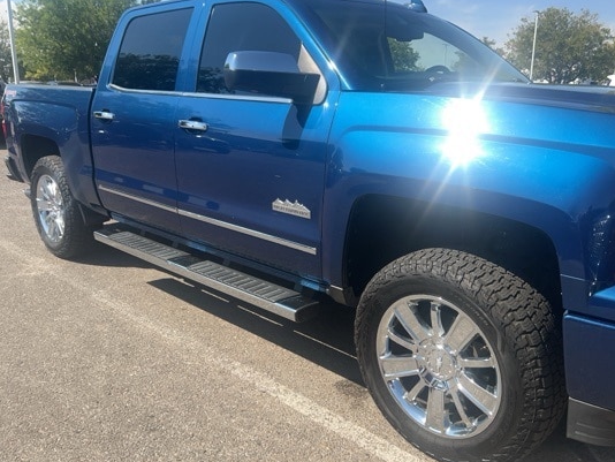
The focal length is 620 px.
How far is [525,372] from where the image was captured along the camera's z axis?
2217 mm

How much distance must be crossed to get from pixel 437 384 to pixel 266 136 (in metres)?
1.44

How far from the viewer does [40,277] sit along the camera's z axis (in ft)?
16.7

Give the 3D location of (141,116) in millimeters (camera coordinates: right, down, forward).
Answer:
(-1065, -731, 3994)

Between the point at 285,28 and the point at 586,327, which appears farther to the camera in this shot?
the point at 285,28

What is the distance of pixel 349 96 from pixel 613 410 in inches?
65.0

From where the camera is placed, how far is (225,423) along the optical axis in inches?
114

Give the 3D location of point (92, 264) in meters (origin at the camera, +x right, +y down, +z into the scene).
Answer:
(-1.87, 0.29, 5.45)

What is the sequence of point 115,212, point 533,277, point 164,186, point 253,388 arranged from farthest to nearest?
point 115,212
point 164,186
point 253,388
point 533,277

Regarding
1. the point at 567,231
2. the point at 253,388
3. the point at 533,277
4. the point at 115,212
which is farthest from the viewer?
the point at 115,212

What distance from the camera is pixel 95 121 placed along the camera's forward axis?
4.55m

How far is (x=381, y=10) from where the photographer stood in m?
3.60

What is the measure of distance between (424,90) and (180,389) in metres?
1.96

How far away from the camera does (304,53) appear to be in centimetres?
306

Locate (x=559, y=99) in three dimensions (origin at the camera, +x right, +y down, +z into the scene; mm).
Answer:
(998, -521, 2405)

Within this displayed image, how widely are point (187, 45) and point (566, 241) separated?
8.79 ft

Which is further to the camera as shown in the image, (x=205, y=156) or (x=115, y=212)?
(x=115, y=212)

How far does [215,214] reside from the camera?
356 cm

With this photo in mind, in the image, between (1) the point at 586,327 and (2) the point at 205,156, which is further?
(2) the point at 205,156

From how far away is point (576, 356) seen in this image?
2112 mm

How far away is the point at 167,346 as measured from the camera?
148 inches

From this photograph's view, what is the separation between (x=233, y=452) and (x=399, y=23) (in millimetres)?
2498

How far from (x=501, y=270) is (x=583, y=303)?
36 centimetres
